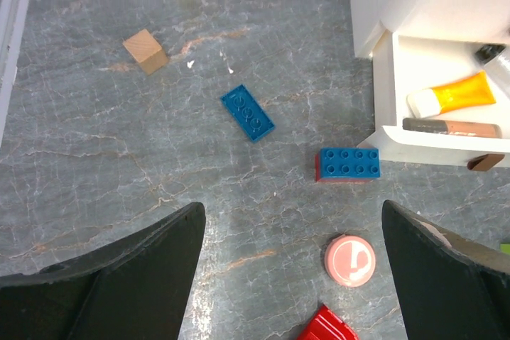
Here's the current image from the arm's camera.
Operator: Say whether the arm needs to shift left or right to align with the blue brick near x=248, y=113.
Robot: It's left for the blue brick near x=248, y=113.
Operator: I'd like the distance from the camera to the wooden cube.
Robot: Depth: 32.8 centimeters.
Operator: What forward distance along the approach axis separates the fingertips from the blue brick near x=248, y=113?
Robot: 19.7 centimeters from the fingertips.
Operator: Is the target, the pink disc, left or right of where the fingers are?
Robot: Confirmed: right.
Operator: Tell me how much farther the gripper must advance to line up with the pink disc.
Robot: 6.0 centimeters or so.
